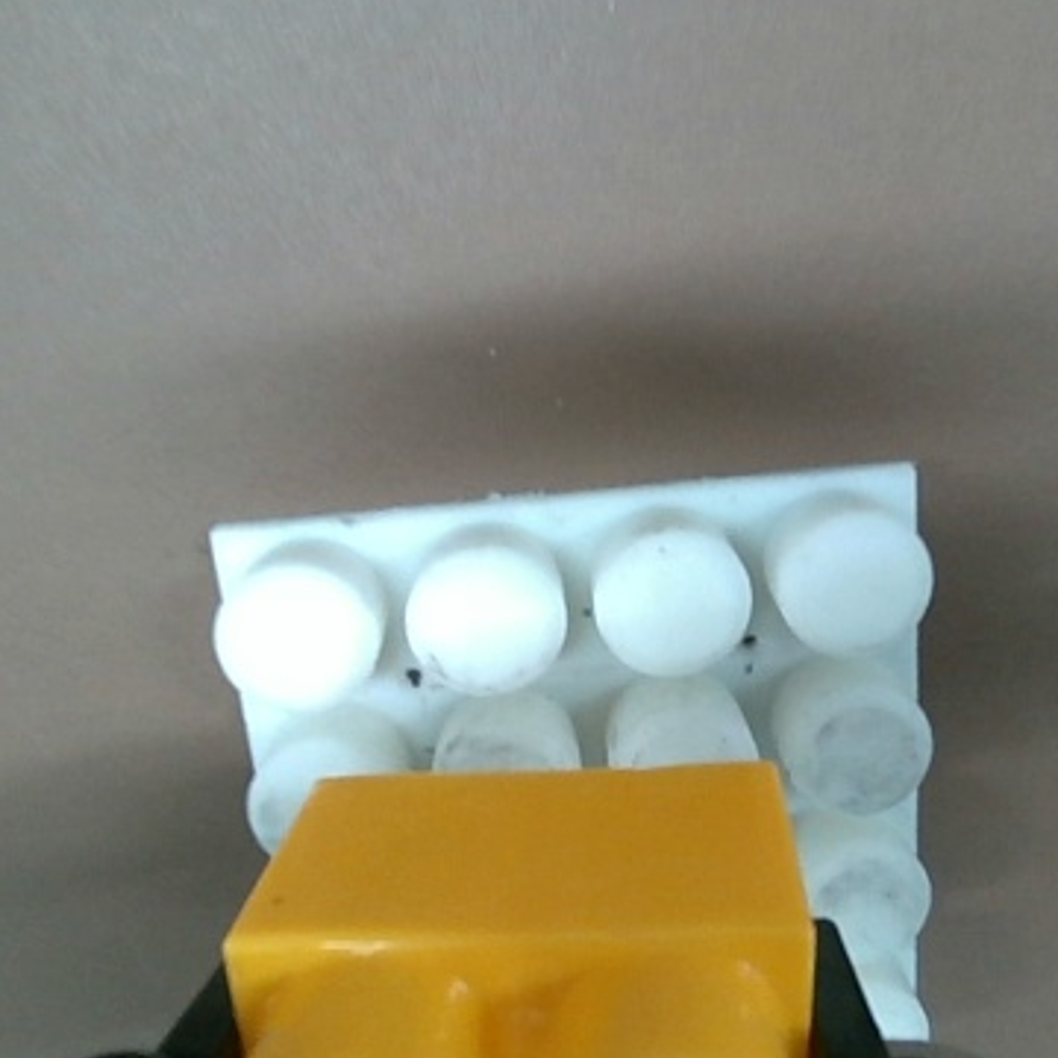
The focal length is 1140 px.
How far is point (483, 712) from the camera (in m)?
0.209
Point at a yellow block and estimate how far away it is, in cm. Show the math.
Pixel: (501, 971)
Opposite edges: (233, 994), (809, 994)
Size in pixels = 809 − 233 = 576 px
Real size ≈ 6.2 cm
Depth = focal length × real size ÷ size in pixels = 1140 × 6.2 ÷ 576 = 12.3 cm
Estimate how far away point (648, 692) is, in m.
0.212
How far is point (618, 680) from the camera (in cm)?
21.6
